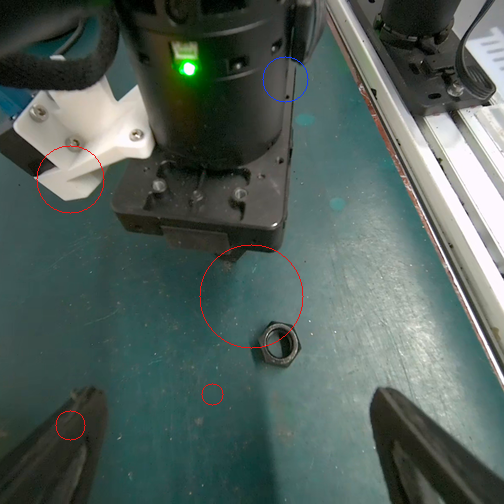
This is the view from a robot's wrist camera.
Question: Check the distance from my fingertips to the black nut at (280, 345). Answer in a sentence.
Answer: The straight-line distance between the gripper tips and the black nut at (280, 345) is 8.9 cm.

